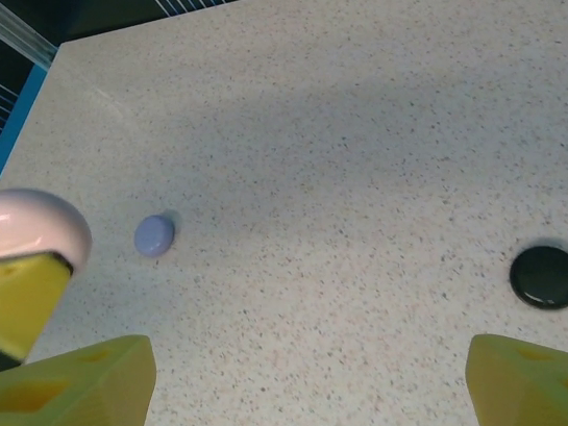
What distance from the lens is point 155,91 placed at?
0.61 m

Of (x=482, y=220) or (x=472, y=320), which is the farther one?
(x=482, y=220)

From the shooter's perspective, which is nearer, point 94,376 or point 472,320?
point 94,376

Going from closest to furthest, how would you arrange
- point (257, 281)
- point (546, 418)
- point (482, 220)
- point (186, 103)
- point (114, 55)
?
point (546, 418) → point (482, 220) → point (257, 281) → point (186, 103) → point (114, 55)

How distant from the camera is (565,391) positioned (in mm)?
63

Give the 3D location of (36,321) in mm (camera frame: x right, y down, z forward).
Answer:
(-100, 44, 169)

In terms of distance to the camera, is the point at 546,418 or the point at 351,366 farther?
the point at 351,366

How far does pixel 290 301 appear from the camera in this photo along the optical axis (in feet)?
1.29

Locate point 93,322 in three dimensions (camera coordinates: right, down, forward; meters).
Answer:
(-0.223, 0.128, 0.490)

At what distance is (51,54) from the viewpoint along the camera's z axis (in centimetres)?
82.0

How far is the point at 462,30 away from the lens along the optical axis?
1.382ft

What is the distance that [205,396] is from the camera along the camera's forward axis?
394 millimetres

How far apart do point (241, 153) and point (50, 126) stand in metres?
0.40

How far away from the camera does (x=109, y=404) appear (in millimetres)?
78

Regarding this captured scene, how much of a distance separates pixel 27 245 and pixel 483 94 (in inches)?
15.36

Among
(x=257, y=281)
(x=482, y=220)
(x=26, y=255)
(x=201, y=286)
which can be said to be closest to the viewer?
(x=26, y=255)

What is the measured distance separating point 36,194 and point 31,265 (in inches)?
1.17

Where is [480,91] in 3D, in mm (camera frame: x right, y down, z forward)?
(194, -120, 388)

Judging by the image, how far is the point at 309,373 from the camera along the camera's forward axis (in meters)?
0.36

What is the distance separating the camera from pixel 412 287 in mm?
349

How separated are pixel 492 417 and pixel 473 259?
279mm

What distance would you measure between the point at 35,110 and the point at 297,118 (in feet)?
1.73
